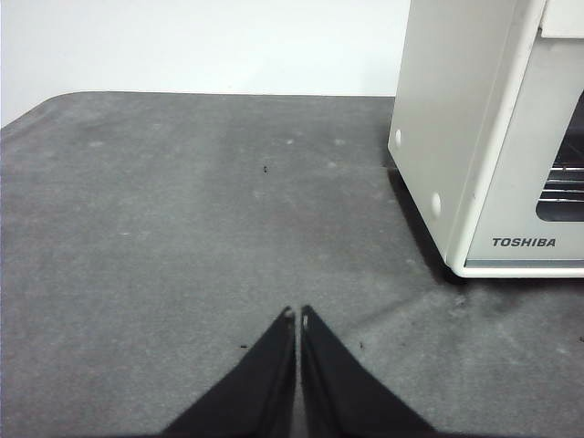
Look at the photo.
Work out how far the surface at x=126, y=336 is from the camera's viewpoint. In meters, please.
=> 0.261m.
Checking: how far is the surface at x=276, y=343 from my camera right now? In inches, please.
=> 3.7in.
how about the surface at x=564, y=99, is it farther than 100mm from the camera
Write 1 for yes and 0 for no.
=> 1
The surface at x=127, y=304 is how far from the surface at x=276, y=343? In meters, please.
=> 0.222m.
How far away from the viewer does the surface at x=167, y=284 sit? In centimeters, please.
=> 30.3cm.
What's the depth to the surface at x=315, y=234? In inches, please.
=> 14.1in.
